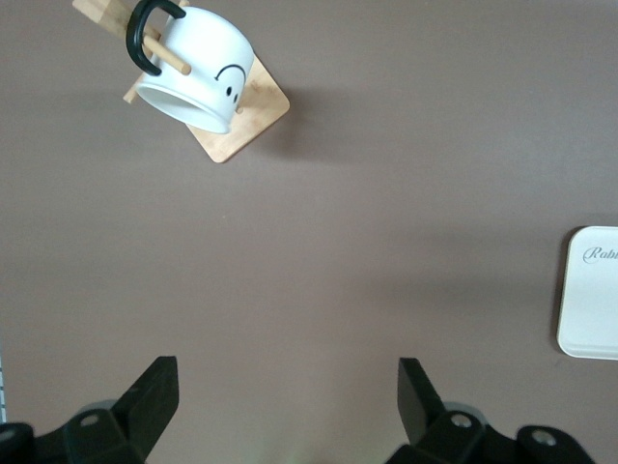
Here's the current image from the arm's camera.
How much does the wrist need to advance for the fingertips to be even with the black handle seen at (136, 26)? (in cm) Number only.

16.0

how much to nudge the hand left or right for the black handle seen at (136, 26)
(in cm)

13.4 to the left

How far to the left or right of where the gripper is pointing is the cup seen at (203, 99)? (in cm)

9.0 to the left

tcp to the cup seen at (203, 99) along the approach axis, how far
(in cm) Number only.

19.6

